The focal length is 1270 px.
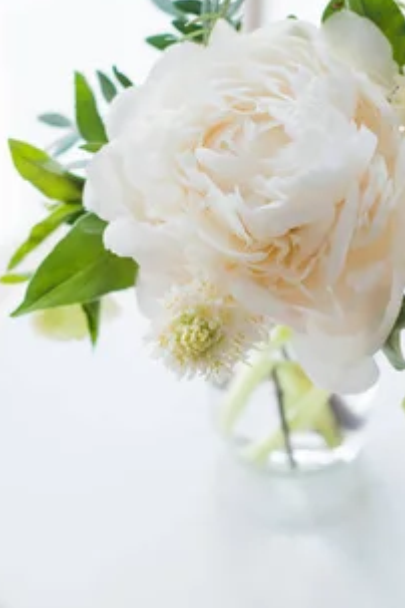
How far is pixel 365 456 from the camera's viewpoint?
837 millimetres

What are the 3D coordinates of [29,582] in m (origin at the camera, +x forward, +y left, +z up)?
(0.77, 0.11, -0.17)

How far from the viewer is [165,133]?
1.80ft

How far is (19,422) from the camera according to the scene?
2.80ft

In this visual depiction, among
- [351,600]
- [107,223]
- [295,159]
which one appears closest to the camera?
[295,159]

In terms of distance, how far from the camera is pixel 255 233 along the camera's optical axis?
0.53 metres

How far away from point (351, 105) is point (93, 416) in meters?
0.39

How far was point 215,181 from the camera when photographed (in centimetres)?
54

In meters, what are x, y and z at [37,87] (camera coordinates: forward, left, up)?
(1.48, 0.19, 0.25)

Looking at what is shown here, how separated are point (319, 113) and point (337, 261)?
0.20 ft

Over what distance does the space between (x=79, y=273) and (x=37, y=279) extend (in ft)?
0.07

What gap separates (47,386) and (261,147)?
384mm

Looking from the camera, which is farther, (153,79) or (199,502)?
(199,502)

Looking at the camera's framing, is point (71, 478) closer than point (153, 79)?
No

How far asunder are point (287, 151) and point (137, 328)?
1.38ft

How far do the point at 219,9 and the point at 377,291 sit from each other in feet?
0.56

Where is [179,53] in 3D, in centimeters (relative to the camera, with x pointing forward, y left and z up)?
(57, 1, 11)

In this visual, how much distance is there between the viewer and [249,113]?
54cm

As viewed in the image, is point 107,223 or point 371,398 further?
point 371,398

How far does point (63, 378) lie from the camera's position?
884 mm

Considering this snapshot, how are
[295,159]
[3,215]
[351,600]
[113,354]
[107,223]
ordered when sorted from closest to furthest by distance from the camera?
[295,159] → [107,223] → [351,600] → [113,354] → [3,215]

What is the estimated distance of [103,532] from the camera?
0.79m

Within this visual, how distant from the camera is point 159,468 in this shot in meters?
0.83
